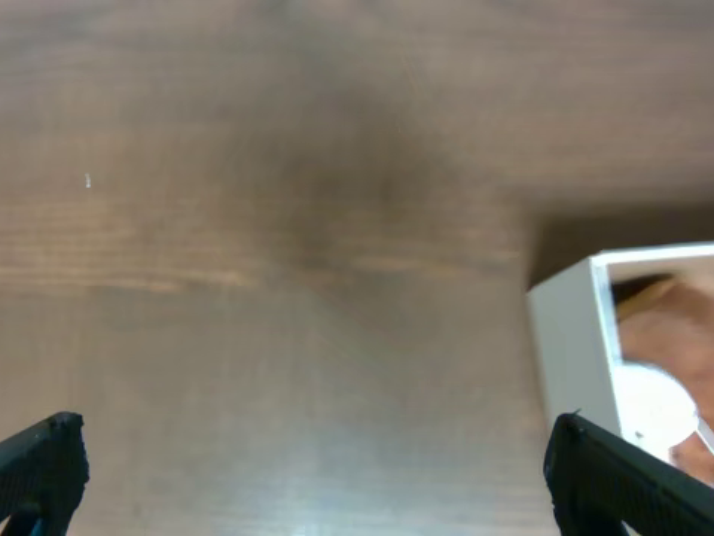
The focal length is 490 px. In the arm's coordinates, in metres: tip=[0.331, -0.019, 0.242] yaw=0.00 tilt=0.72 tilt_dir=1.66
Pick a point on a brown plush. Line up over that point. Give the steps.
Brown plush: pixel (686, 334)
Where the gripper would land: (333, 411)
Gap right in the image ~ 0.188 m
Gap up in the image ~ 0.043 m
Image right, in the arm's axes = (cos(yaw), sin(yaw)) = (cos(0.00), sin(0.00)) = (1.000, 0.000)
Image up, in the arm's axes = (-sin(yaw), cos(yaw)) = (0.000, 1.000)
Move = gap right * image right + gap up * image up = 0.188 * (1.000, 0.000) + 0.043 * (0.000, 1.000) = (0.188, 0.043) m
New position = tip + move = (0.331, -0.019) + (0.188, 0.043) = (0.519, 0.024) m
Length of the move = sqrt(0.188**2 + 0.043**2) = 0.193 m
Lined up to begin with (within 0.02 m)? 0.193 >= 0.02, so no
